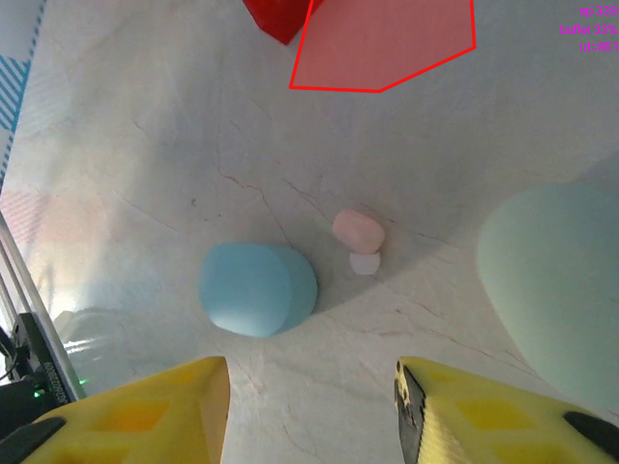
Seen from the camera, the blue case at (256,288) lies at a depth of 160 mm.
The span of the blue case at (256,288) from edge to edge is 39 mm.
